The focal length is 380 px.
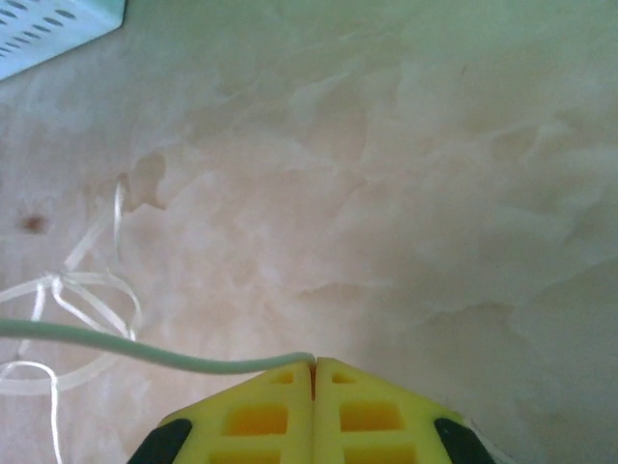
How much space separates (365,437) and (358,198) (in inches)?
2.57

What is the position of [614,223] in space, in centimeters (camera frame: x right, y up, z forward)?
(6.1, 0.2, 7.5)

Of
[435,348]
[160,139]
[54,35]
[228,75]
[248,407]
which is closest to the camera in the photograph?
[248,407]

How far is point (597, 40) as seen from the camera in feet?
0.261

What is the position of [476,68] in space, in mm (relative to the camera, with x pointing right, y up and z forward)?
(41, 42, 93)

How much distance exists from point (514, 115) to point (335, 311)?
6.7 centimetres

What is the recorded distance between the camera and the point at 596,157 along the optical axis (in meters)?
0.077

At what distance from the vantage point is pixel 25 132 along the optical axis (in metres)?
0.270

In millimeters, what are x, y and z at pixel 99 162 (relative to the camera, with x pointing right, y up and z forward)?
(-111, 39, 201)

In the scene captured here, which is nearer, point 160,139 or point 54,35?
point 160,139

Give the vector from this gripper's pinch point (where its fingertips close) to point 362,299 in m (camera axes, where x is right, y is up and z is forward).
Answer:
(0.014, 0.018, 0.011)

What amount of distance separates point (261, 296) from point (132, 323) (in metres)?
0.077

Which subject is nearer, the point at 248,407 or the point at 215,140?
the point at 248,407

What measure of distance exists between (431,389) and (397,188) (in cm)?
5.1

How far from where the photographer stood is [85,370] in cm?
18.7

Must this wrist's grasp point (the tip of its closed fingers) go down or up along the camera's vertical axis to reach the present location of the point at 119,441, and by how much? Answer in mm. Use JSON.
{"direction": "down", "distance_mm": 54}

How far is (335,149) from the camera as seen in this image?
0.115 m

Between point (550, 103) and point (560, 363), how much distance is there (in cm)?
5.6

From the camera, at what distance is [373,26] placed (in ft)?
0.366

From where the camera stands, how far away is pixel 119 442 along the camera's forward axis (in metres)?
0.164

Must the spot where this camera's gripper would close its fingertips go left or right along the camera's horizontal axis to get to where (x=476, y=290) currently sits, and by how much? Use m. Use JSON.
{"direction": "right", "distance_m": 0.038}

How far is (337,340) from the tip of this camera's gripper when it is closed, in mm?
17

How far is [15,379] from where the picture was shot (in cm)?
23.4

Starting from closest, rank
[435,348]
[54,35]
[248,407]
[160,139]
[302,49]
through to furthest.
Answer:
[248,407] < [435,348] < [302,49] < [160,139] < [54,35]

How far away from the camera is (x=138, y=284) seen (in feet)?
0.550

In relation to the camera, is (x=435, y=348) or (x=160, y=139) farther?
(x=160, y=139)
